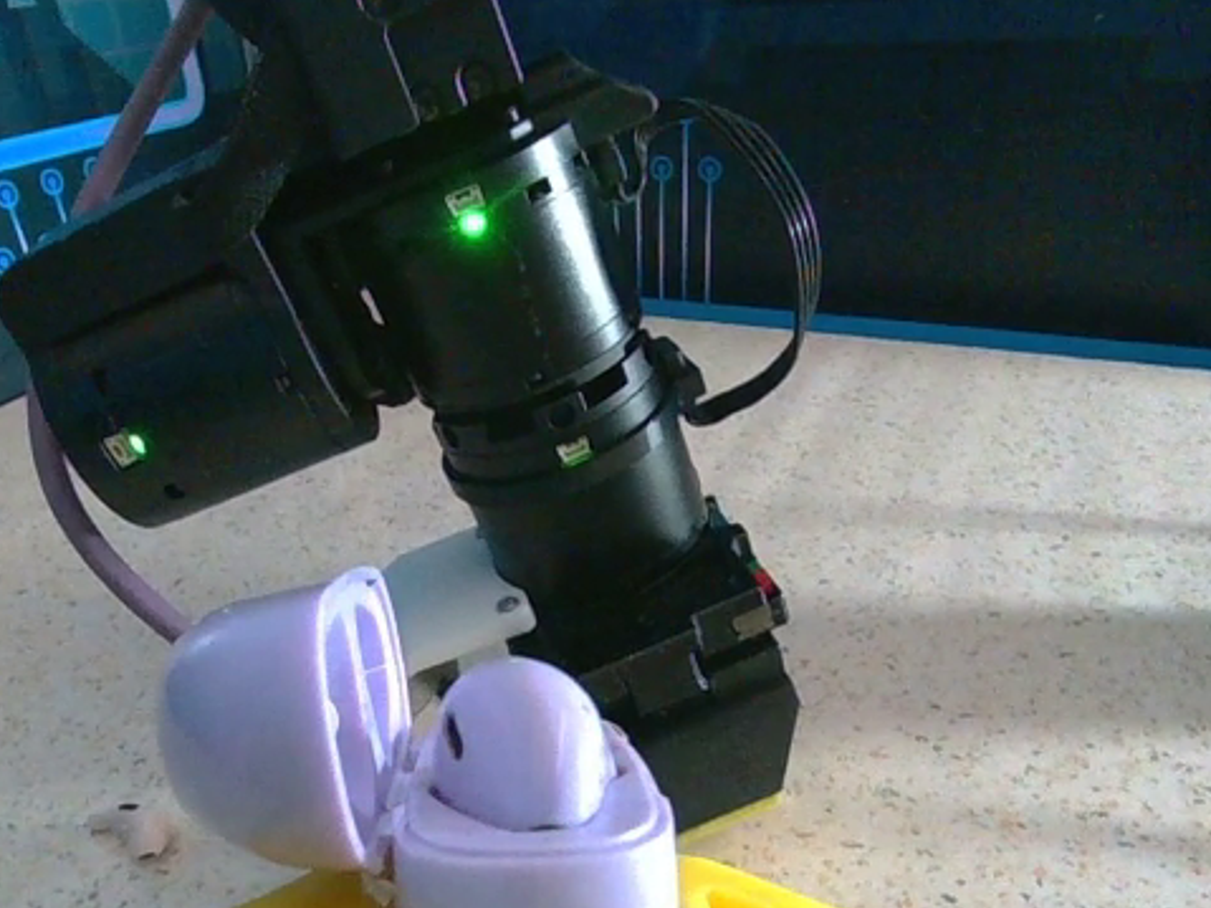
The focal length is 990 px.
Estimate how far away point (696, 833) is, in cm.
27.0
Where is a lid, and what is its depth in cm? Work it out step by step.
Position in the image: (284, 706)
Endpoints: (285, 593), (285, 863)
Apparent size = 863 - 593 = 270 px
True size ≈ 1.8 cm
Depth = focal length × true size / apparent size = 990 × 1.8 / 270 = 6.6 cm
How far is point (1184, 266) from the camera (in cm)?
58.5
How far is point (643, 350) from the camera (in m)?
0.224
